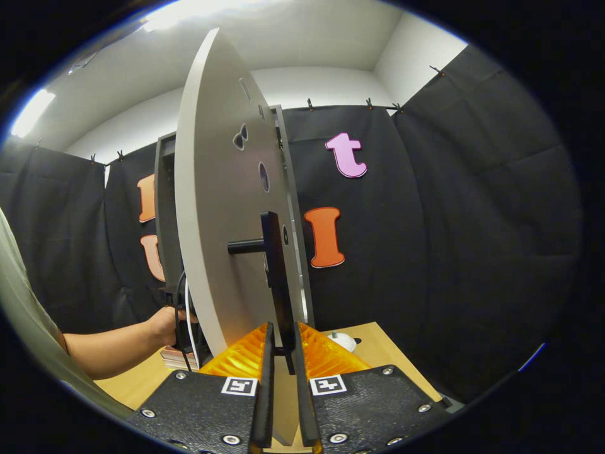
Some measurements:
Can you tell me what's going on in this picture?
A fisheye view shows a gripper in front of an open pale cabinet-like door with a black handle, with a person's arm at the left and black curtains decorated with colorful letters behind.
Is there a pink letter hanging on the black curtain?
Yes, a pink letter t is hanging there.
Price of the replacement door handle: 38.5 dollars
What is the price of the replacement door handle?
38.5 dollars
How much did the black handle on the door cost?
I can't tell from the photo.
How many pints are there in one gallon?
8 pints
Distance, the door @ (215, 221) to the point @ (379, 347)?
84.8cm
